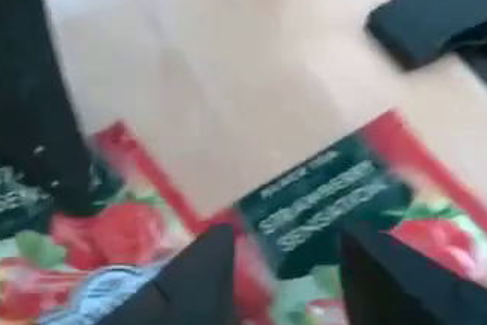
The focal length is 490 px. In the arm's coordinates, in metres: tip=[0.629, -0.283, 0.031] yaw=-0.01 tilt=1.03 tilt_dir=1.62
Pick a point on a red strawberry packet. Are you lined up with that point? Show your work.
Red strawberry packet: at (37, 269)
Where the gripper would land if lowered vertically: (284, 262)
Gap right in the picture ≈ -0.062 m
Gap up in the picture ≈ -0.001 m
Picture right, in the arm's axes = (cos(yaw), sin(yaw)) = (cos(-0.01), sin(-0.01)) = (1.000, -0.010)
Picture up, in the arm's axes = (-sin(yaw), cos(yaw)) = (0.010, 1.000)
Move = gap right × picture right + gap up × picture up = -0.062 × (1.000, -0.010) + (-0.001) × (0.010, 1.000) = (-0.062, 0.000) m
Target = tip + move = (0.629, -0.283) + (-0.062, 0.000) = (0.567, -0.283) m
Length of the move = √((-0.062)² + 0.000²) = 0.062 m
Lined up (within 0.02 m)? 0.062 ≥ 0.02, so no
